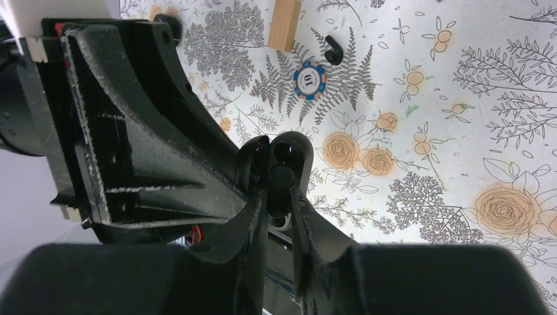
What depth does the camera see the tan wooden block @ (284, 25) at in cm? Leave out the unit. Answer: 29.3
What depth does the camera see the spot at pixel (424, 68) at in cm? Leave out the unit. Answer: 23.6
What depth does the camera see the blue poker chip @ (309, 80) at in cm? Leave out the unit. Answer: 30.0
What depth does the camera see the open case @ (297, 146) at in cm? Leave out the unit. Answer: 15.7
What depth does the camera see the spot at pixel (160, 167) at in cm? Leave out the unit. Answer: 14.9
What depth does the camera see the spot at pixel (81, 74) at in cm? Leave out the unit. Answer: 11.8
